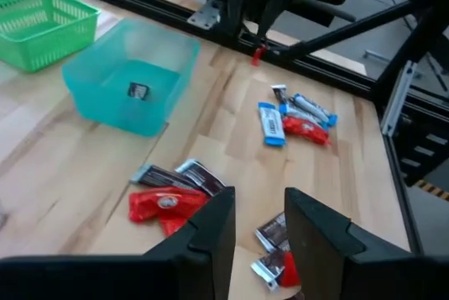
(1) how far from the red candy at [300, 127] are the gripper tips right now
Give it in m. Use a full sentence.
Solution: The straight-line distance between the gripper tips and the red candy at [300, 127] is 0.348 metres.
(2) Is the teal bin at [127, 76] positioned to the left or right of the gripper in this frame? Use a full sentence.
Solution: Aligning the TCP with the teal bin at [127, 76] requires a shift to the left.
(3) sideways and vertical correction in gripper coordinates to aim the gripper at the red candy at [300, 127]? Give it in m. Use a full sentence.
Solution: To line the gripper up with the red candy at [300, 127] in its own frame, it should move 0.091 metres to the right and 0.059 metres down.
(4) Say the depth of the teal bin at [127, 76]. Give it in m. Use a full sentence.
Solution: The teal bin at [127, 76] has a depth from the camera of 0.431 metres.
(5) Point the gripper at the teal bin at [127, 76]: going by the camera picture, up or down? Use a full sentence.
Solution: For the fingers to point right at the teal bin at [127, 76], the wrist-cam view says move up.
